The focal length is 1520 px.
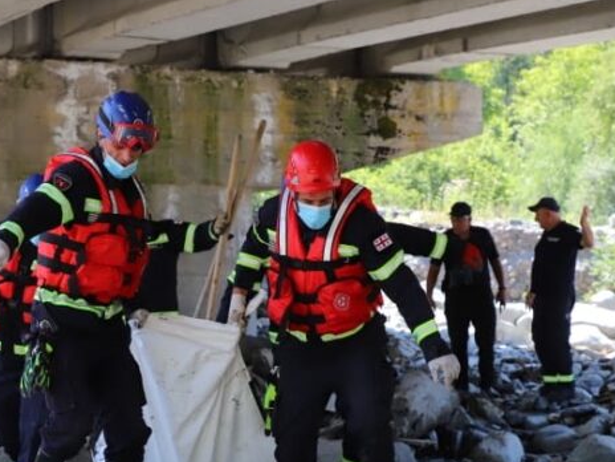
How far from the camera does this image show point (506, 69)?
48244 mm

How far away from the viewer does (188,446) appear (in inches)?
273

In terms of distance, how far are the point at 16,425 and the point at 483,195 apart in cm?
2908

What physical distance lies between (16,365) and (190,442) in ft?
2.99

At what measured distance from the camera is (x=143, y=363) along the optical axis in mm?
6904

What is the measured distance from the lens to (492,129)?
42.0 metres

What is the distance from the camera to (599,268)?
72.7 feet

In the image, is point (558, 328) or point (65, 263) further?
point (558, 328)

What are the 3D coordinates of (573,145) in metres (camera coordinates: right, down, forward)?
(6.33, -2.03, 36.37)

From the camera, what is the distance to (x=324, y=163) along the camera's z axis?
244 inches

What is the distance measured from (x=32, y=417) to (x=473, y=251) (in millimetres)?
6227

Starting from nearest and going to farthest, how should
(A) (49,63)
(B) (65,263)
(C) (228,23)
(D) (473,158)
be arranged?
1. (B) (65,263)
2. (C) (228,23)
3. (A) (49,63)
4. (D) (473,158)

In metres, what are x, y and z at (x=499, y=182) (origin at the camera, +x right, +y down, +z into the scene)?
(4.65, -1.17, 37.03)

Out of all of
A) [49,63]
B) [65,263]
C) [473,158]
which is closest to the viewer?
[65,263]

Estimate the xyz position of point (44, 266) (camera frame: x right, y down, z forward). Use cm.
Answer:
(-107, 14, 617)

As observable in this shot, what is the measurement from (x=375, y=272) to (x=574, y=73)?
34051 millimetres

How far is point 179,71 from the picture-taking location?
39.4ft

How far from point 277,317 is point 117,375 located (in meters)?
0.72

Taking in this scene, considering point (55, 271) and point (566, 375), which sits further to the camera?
point (566, 375)

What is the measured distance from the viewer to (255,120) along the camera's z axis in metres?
12.2

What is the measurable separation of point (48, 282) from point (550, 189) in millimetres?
30381

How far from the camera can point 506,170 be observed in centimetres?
3830

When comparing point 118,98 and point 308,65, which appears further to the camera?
point 308,65
